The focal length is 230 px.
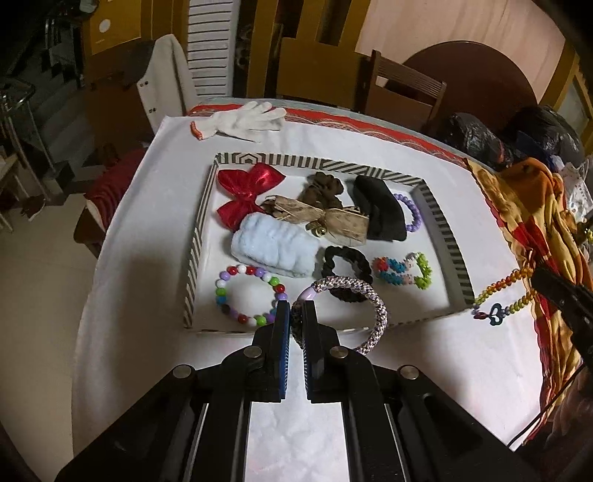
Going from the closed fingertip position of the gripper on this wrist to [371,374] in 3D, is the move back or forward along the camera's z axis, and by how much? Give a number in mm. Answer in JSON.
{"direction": "back", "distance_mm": 70}

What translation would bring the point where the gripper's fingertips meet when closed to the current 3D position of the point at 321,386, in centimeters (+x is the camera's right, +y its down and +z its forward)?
(0.8, 0.9, -6.7)

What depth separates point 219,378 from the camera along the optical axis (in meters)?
0.059

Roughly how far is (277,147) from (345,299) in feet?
0.893

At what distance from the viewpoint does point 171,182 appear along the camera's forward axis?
0.930 feet

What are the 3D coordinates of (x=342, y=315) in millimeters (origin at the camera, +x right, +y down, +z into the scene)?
(47, 69, 228)

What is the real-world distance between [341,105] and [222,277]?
92.7cm

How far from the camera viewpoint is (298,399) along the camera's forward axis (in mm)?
178

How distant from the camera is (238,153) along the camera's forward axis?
0.279 metres

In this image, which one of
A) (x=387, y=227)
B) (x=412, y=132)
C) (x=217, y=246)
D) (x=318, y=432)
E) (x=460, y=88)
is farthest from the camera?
(x=460, y=88)

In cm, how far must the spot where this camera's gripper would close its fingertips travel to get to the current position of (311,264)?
9.7

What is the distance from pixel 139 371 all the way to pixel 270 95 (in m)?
1.090

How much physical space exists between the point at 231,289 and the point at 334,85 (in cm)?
92.0

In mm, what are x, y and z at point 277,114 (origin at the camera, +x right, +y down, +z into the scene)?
(-42, -280, 412)

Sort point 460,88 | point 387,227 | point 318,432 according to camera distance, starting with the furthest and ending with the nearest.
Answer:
point 460,88 → point 387,227 → point 318,432

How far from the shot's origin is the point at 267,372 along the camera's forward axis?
0.069 m

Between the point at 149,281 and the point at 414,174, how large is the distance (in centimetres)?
48.3

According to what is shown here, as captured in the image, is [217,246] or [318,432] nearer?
[318,432]

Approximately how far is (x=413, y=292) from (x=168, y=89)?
0.961 m

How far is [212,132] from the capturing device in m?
0.348

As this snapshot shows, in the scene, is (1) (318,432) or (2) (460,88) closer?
(1) (318,432)

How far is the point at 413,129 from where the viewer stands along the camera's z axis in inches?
33.44

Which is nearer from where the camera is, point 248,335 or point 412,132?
point 248,335

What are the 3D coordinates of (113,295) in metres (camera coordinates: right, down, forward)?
(-0.203, 0.052, 0.189)

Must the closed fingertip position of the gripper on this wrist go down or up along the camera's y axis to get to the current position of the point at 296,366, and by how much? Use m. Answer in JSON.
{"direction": "down", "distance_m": 0.075}

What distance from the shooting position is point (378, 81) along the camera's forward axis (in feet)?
2.220

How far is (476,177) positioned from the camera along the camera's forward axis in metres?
0.490
